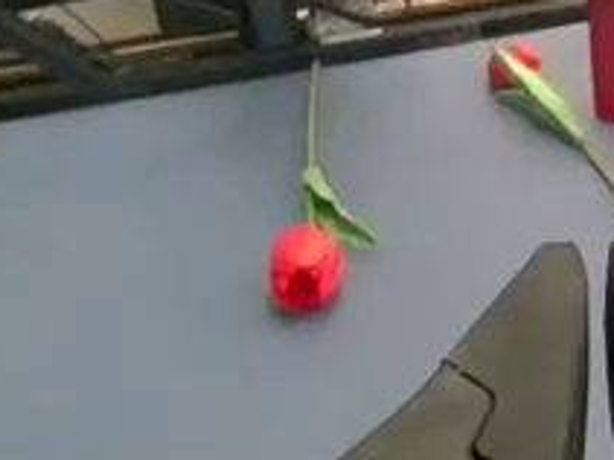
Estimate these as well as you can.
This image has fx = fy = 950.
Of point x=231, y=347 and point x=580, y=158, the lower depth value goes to point x=231, y=347.
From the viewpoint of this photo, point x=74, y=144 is 0.633 m away.
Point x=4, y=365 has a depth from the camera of 0.427 m.
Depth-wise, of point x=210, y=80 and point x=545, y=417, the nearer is point x=545, y=417.
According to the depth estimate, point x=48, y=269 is 0.492 m from the camera.
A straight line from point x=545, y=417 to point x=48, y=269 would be 0.448 m long.
